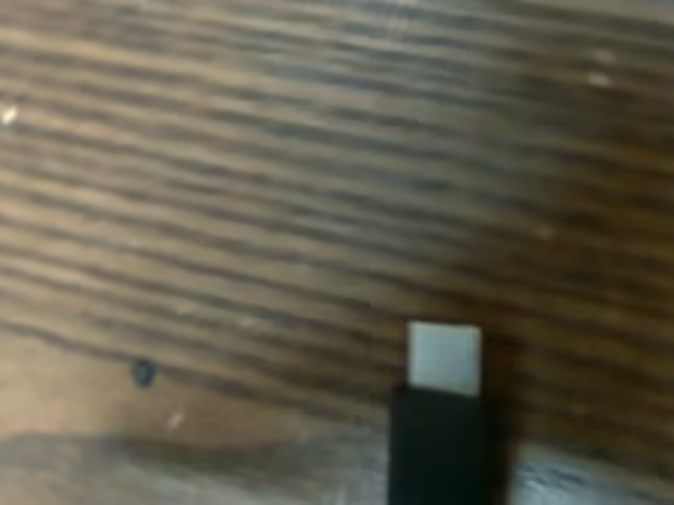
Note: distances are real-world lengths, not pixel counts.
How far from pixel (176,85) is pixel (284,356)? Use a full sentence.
As the crow flies, pixel (284,356) to pixel (176,85) is 33mm.

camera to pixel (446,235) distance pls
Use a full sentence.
The camera is separated from pixel (446,235) by 104mm.

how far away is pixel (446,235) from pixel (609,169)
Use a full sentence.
Taking depth into account, pixel (609,169) and pixel (446,235) are 18mm apart.

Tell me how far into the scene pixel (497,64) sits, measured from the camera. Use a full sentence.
The range from the camera to pixel (497,64) is 99mm.

